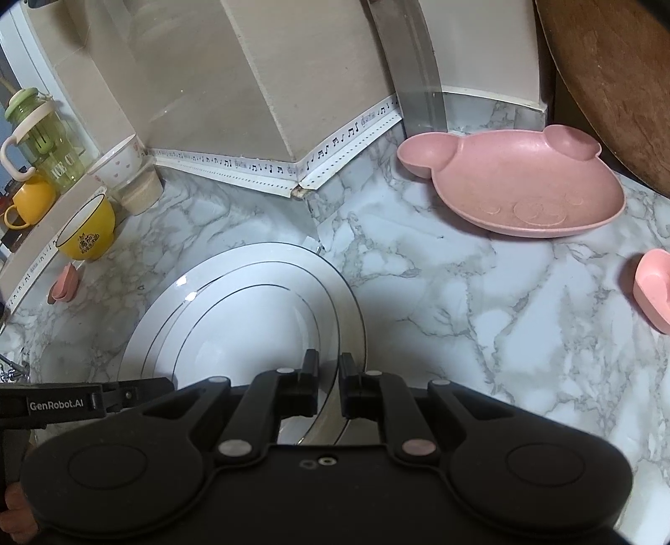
Relative to the camera, pixel column 118, row 291 sits at a depth of 0.347 m.
A straight line from pixel column 144, row 279 to pixel column 293, row 395 would be 0.331 m long.
The direct distance between pixel column 239, row 422 and pixel column 118, row 291 works out to 0.382 m.
